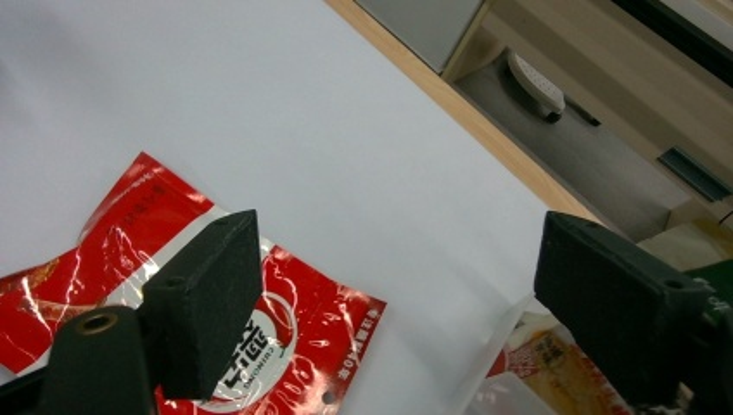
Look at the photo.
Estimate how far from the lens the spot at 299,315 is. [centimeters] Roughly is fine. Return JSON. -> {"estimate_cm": 27}
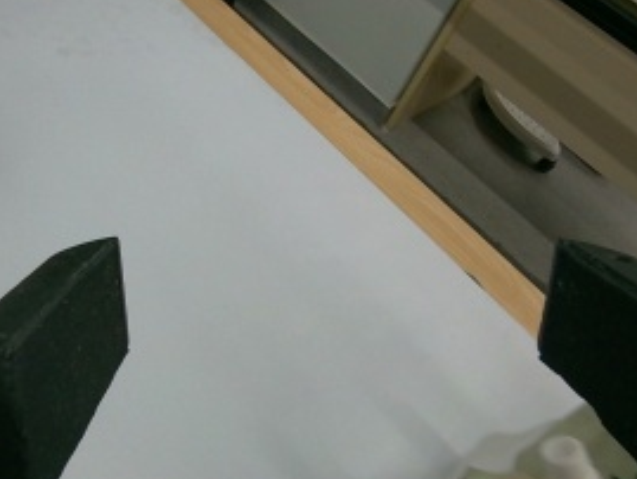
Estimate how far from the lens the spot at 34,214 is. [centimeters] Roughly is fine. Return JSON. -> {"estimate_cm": 37}
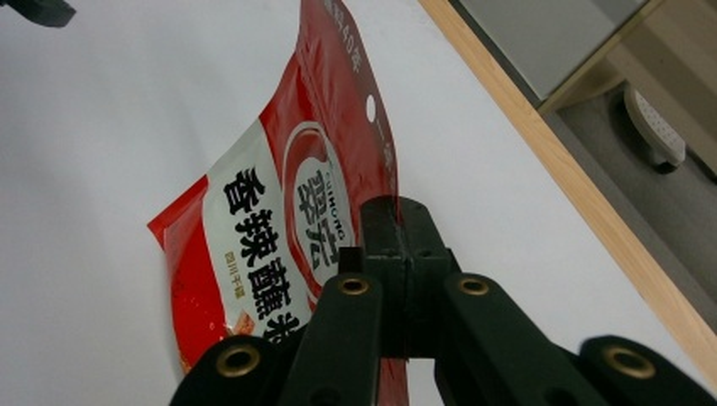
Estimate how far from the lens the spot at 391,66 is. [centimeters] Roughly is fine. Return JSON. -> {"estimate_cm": 42}
